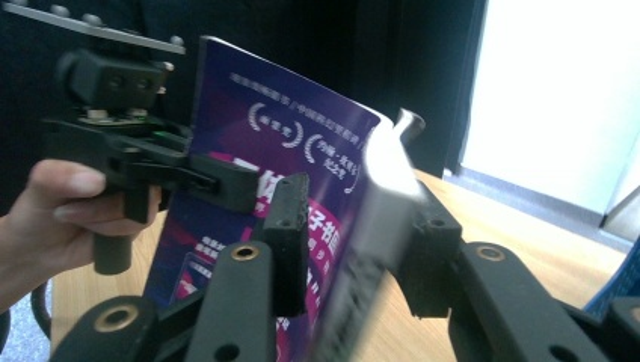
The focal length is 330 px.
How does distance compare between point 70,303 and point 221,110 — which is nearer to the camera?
point 221,110

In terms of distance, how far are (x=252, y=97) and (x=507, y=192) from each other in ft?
6.580

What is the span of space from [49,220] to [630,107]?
1951mm

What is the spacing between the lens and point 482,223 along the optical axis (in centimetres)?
48.3

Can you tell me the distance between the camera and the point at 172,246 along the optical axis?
0.193 metres

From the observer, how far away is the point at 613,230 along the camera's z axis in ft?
5.129

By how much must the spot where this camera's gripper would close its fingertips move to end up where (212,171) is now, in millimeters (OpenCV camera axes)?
(-65, -11, 60)

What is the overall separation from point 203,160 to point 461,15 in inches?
58.75

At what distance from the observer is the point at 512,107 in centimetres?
175.1

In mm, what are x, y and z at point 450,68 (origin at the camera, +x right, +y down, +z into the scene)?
(574, -490, 1430)

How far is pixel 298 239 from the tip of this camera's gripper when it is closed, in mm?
43

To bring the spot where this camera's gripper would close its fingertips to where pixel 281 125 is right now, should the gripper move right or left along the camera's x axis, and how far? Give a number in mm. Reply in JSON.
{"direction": "left", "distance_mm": 28}

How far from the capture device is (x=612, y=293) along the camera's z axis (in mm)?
273

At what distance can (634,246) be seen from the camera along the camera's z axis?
26.4 cm

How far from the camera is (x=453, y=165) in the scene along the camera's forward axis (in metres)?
2.054

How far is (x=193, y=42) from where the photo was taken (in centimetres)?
112.5

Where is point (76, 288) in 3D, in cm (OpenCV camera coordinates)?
(-28.4, 12.7, 38.0)

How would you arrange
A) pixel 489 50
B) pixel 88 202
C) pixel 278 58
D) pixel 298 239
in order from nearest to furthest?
pixel 298 239 → pixel 88 202 → pixel 278 58 → pixel 489 50

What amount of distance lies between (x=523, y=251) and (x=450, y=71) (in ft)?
3.929

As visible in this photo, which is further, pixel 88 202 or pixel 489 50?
pixel 489 50

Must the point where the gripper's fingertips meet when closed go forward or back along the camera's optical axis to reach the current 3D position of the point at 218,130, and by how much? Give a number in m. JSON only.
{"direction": "forward", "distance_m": 0.065}

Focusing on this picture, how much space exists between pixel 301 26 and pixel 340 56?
26.7 centimetres

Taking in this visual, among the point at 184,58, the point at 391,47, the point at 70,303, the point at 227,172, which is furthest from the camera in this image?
the point at 391,47

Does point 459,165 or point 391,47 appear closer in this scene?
point 391,47

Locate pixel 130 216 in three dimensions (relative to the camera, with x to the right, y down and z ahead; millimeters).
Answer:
(-115, 22, 199)

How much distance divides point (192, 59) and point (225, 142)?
1.120m

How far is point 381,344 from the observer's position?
0.307 m
